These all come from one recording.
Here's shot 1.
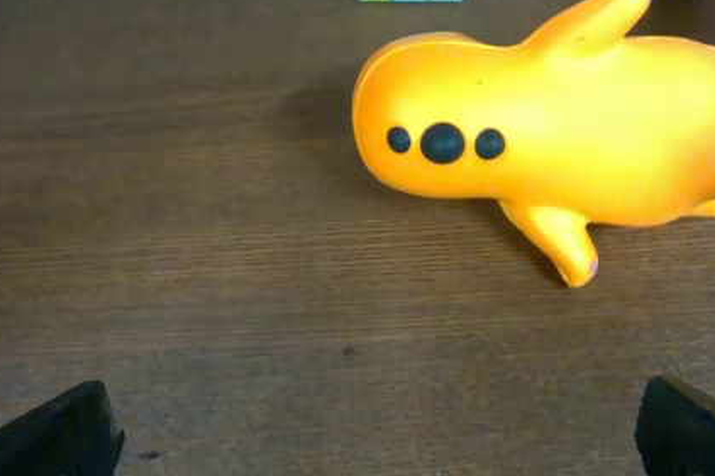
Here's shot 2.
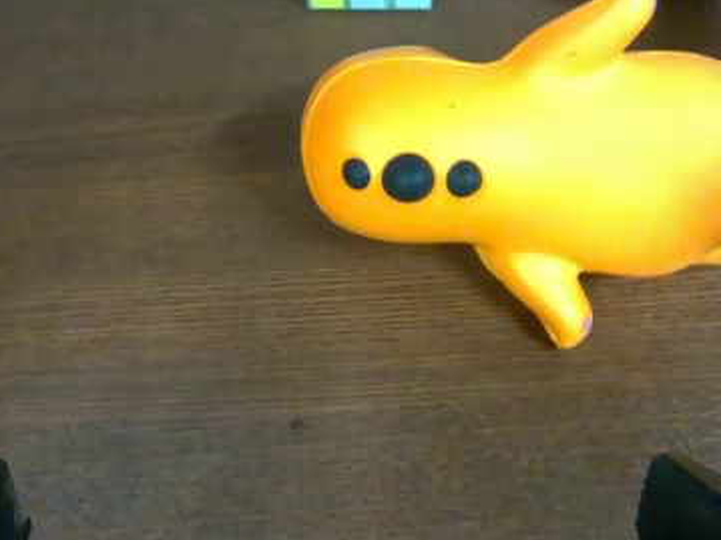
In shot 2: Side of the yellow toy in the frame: right.
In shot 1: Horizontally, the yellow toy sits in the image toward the right.
